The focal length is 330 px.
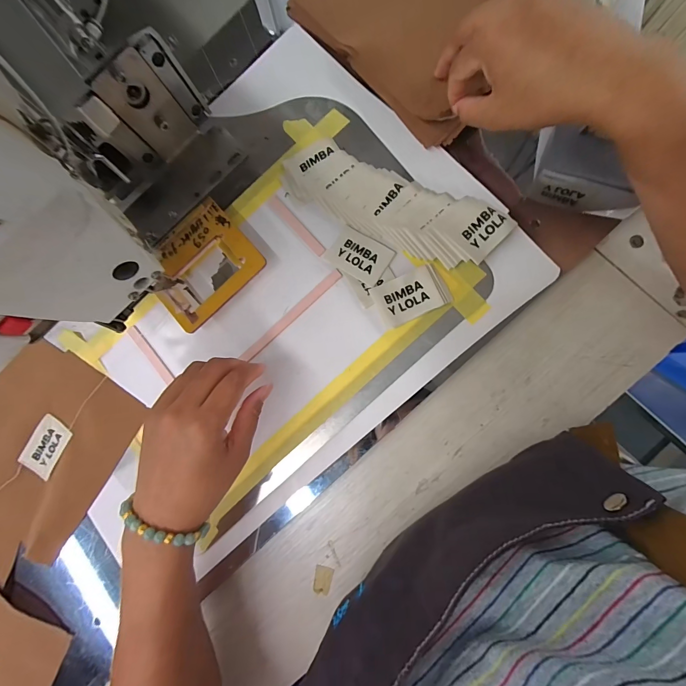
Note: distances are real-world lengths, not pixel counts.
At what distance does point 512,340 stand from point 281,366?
22.4 cm

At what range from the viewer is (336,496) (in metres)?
0.324

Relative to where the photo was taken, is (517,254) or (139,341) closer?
(517,254)

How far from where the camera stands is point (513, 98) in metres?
0.231

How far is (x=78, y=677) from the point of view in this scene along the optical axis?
31.9cm

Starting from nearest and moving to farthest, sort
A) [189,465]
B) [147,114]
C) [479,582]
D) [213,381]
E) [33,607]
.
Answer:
[479,582] → [189,465] → [213,381] → [147,114] → [33,607]

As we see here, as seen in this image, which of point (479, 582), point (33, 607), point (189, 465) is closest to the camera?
point (479, 582)

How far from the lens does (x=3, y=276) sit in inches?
6.98

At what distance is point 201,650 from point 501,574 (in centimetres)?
25.8

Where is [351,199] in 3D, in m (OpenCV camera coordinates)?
(0.008, -0.141, 0.321)

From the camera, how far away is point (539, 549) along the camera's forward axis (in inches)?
7.08

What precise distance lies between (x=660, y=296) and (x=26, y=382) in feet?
2.038

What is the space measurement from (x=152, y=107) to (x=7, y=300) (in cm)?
20.4

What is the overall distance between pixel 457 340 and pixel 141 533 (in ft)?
0.949

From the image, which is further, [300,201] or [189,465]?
[300,201]

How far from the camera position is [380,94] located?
1.076 ft

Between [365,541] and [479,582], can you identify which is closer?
[479,582]

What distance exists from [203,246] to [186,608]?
0.311 metres

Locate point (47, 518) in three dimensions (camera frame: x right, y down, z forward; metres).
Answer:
(-0.302, 0.180, 0.334)

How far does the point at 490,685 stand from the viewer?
16.1 cm

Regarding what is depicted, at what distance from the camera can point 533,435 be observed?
0.302 meters

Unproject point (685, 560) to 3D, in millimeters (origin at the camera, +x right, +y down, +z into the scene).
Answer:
(153, 97, 146)

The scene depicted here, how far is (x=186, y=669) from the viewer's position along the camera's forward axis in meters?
0.253
